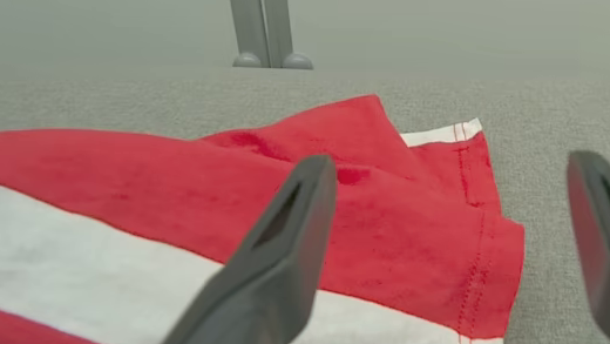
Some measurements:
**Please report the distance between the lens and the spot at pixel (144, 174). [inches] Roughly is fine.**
10

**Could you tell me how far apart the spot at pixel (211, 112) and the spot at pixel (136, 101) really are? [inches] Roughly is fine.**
2

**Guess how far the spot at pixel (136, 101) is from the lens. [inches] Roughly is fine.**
17

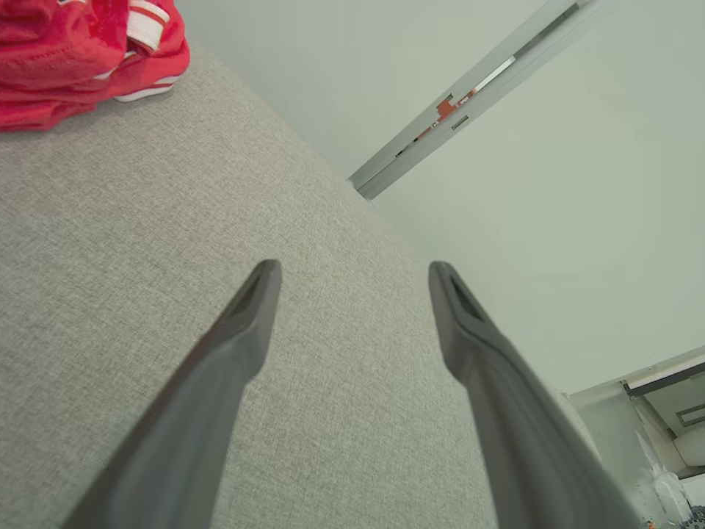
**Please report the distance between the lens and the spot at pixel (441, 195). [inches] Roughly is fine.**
31

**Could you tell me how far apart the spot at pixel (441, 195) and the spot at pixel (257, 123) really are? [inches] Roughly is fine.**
20

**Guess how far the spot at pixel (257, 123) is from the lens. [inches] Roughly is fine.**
14

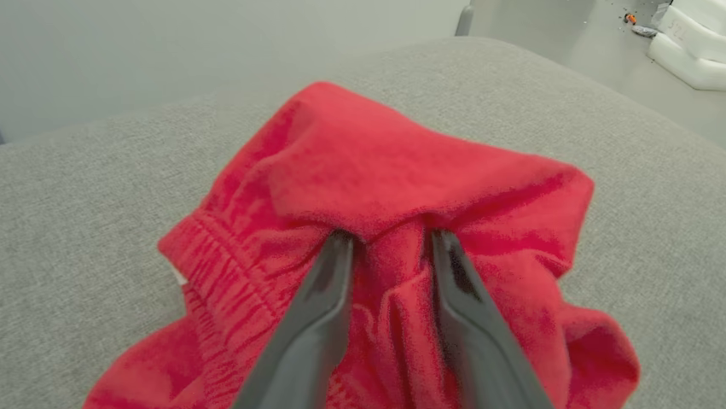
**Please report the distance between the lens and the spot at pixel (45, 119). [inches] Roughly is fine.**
21

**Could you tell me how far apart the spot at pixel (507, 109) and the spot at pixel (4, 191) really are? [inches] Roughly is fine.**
14

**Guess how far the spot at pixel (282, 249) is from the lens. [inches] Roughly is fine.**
4

